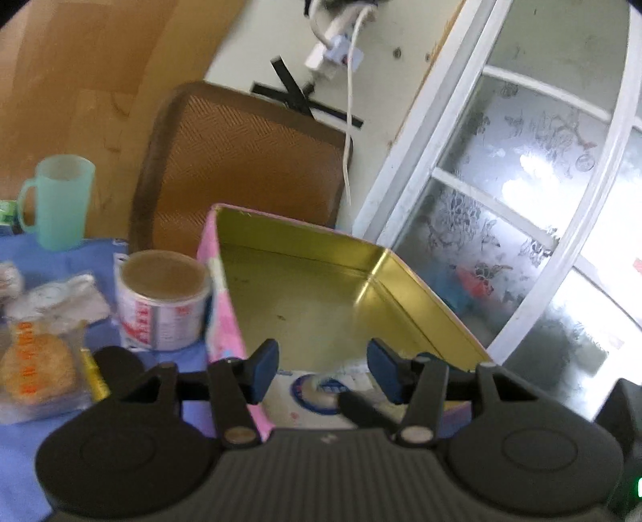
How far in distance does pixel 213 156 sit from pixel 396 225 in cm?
40.0

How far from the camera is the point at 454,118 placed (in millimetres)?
511

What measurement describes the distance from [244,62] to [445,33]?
45.4 centimetres

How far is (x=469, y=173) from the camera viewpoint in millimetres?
508

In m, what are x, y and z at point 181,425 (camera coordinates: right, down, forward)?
(-0.035, 0.035, 0.058)

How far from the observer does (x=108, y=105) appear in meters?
0.263

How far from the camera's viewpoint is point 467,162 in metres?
0.510

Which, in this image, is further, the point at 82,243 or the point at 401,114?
the point at 401,114

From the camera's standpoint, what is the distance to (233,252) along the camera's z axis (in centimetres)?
38.0

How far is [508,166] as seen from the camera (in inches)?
17.63

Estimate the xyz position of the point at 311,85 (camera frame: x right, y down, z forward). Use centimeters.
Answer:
(-2.8, -30.7, 41.0)

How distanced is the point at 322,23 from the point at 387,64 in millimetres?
163

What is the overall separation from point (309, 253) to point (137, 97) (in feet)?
1.142

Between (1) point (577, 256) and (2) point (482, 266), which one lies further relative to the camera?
(2) point (482, 266)

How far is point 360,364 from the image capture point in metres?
0.290

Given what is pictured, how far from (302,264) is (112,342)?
28.9cm

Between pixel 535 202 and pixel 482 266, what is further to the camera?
pixel 482 266

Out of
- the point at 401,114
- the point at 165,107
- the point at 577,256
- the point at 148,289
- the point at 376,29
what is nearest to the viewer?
the point at 148,289

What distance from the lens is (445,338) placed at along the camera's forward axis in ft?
1.265

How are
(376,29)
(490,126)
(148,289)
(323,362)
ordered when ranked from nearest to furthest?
(148,289) < (323,362) < (376,29) < (490,126)

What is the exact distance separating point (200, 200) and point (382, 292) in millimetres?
322

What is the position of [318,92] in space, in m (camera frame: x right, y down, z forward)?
(-0.017, -0.304, 0.426)

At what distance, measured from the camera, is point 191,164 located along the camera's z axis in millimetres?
362
